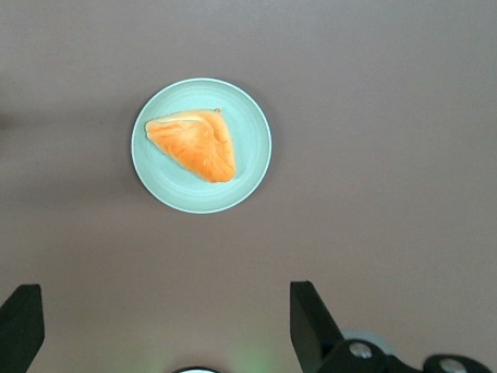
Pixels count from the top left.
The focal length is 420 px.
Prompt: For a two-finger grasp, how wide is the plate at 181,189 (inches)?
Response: 7.8 in.

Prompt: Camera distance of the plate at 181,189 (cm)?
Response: 62.4 cm.

